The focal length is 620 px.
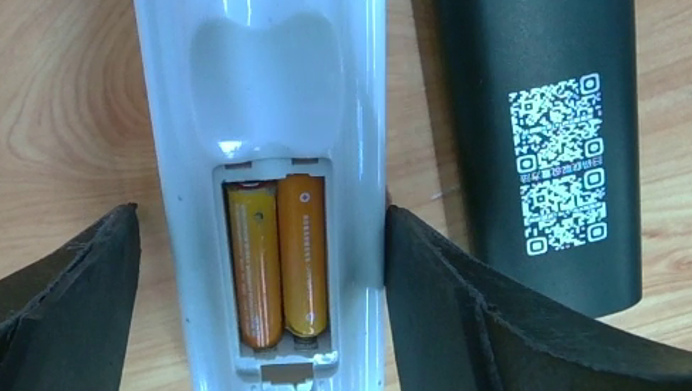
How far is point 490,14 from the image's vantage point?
122 millimetres

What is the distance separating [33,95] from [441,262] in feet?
0.31

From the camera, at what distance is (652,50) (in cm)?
14.6

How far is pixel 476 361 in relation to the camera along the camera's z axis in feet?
0.29

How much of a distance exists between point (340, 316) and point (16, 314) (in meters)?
0.08

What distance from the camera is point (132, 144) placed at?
0.14 meters

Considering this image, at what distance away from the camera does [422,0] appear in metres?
0.13

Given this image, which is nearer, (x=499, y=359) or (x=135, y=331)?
(x=499, y=359)

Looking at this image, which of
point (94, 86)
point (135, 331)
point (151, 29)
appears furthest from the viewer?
point (135, 331)

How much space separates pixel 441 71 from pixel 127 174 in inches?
3.04

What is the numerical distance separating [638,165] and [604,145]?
14mm

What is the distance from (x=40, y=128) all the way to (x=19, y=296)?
62 mm

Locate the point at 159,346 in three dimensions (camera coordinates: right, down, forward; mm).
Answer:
(-51, 41, 167)

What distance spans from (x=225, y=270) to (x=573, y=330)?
0.07 meters

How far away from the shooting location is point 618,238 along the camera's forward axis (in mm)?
150

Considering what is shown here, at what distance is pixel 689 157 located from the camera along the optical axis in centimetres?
16.0

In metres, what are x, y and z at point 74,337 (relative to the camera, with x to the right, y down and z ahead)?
(-0.043, 0.022, 0.094)

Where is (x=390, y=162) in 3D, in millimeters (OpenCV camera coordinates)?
(10, -8, 150)

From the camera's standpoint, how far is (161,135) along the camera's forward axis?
119mm

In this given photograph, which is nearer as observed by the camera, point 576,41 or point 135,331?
point 576,41

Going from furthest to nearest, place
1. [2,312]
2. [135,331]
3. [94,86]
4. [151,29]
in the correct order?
[135,331] > [94,86] > [151,29] > [2,312]

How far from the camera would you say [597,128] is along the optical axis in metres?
0.14
